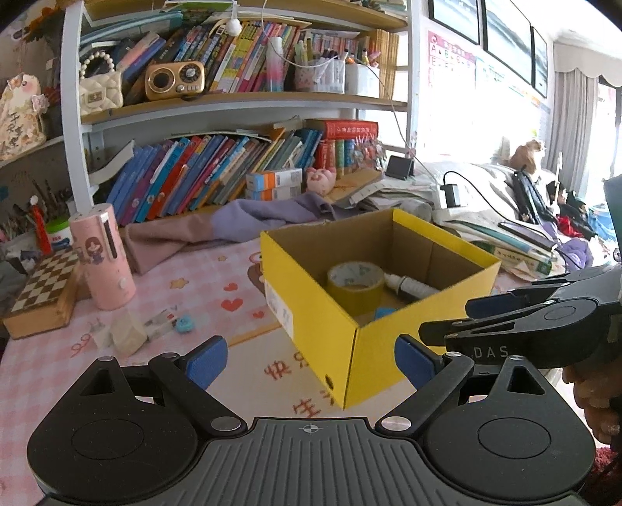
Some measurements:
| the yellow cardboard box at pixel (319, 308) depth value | 10.7 in. |
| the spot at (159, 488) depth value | 1.4 in. |
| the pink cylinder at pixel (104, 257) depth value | 14.6 in. |
